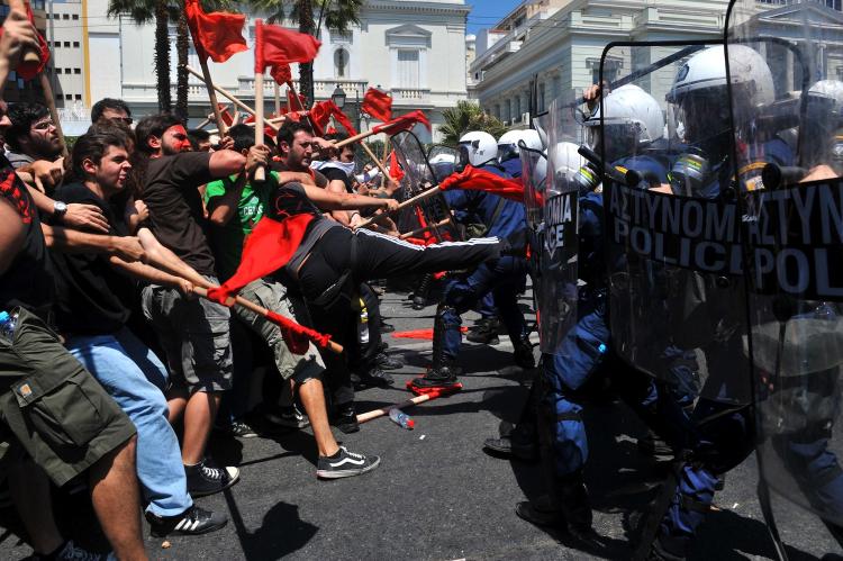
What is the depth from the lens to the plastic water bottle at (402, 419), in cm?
461.3
